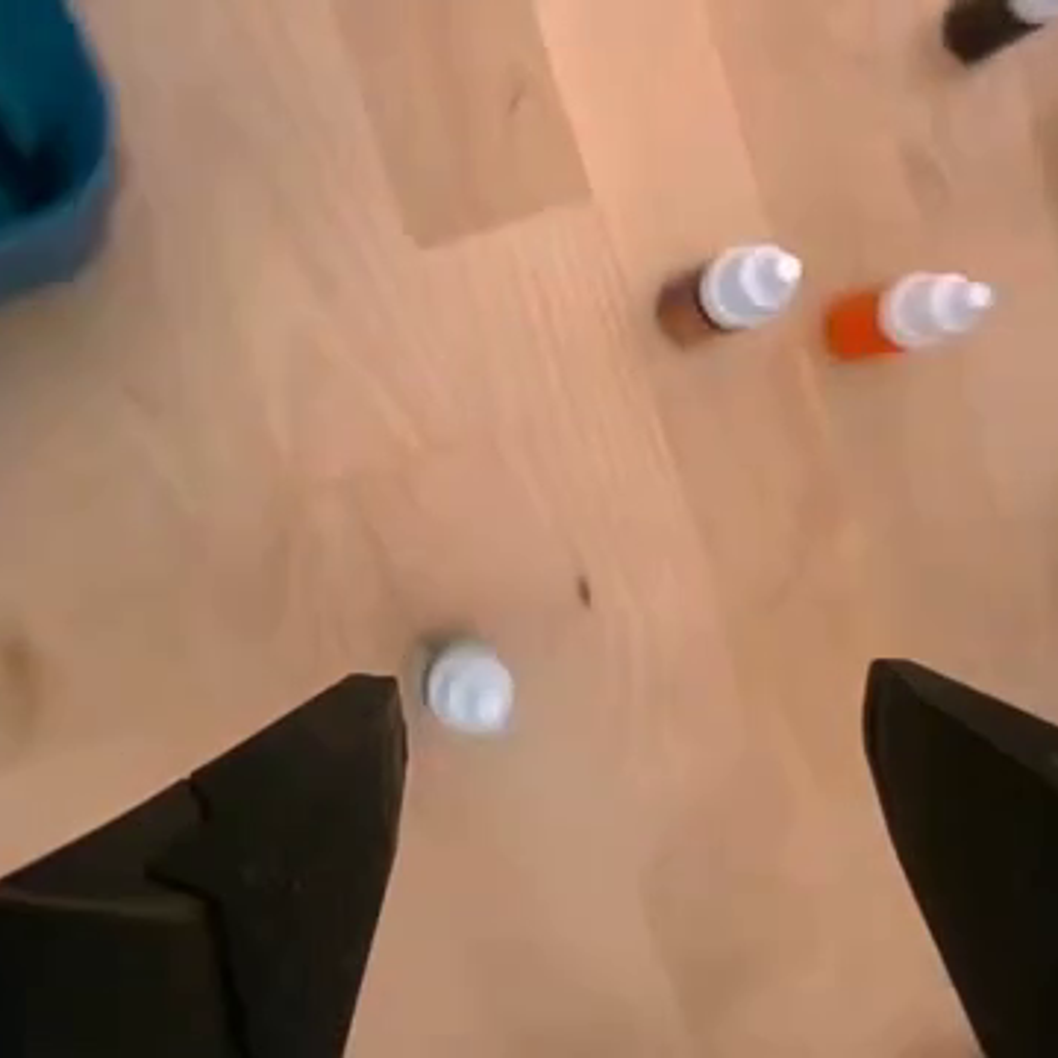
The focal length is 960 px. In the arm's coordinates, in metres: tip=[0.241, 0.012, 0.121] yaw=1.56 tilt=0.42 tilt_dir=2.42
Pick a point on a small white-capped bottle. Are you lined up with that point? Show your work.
Small white-capped bottle: at (465, 686)
Where the gripper would land: (446, 590)
Error right in the picture ≈ -0.001 m
Error up in the picture ≈ -0.018 m
Picture right, in the arm's axes = (cos(yaw), sin(yaw)) = (cos(1.56), sin(1.56)) = (0.011, 1.000)
Picture up, in the arm's axes = (-sin(yaw), cos(yaw)) = (-1.000, 0.011)
Move = error right · picture right + error up · picture up = -0.001 · (0.011, 1.000) + (-0.018) · (-1.000, 0.011) = (0.018, -0.001) m
Target = tip + move = (0.241, 0.012) + (0.018, -0.001) = (0.259, 0.011) m
Length of the move = √(0.018² + (-0.001)²) = 0.018 m
Lined up (within 0.02 m)? 0.018 < 0.02, so yes
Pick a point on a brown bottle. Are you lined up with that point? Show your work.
Brown bottle: at (736, 289)
Where the gripper would land: (446, 590)
Error right in the picture ≈ 0.059 m
Error up in the picture ≈ 0.069 m
Picture right, in the arm's axes = (cos(yaw), sin(yaw)) = (cos(1.56), sin(1.56)) = (0.011, 1.000)
Picture up, in the arm's axes = (-sin(yaw), cos(yaw)) = (-1.000, 0.011)
Move = error right · picture right + error up · picture up = 0.059 · (0.011, 1.000) + 0.069 · (-1.000, 0.011) = (-0.068, 0.060) m
Target = tip + move = (0.241, 0.012) + (-0.068, 0.060) = (0.173, 0.072) m
Length of the move = √((-0.068)² + 0.060²) = 0.091 m
Lined up (within 0.02 m)? 0.091 ≥ 0.02, so no
